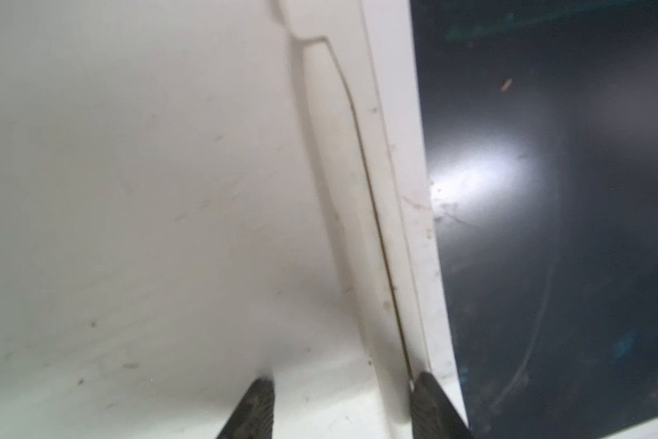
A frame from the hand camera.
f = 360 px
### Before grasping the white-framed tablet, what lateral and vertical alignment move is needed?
The sideways and vertical offset from the gripper's axis to the white-framed tablet is 0.1 inches right and 3.4 inches up.

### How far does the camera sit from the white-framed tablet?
Relative to the camera, the white-framed tablet sits at a depth of 2.5 inches.

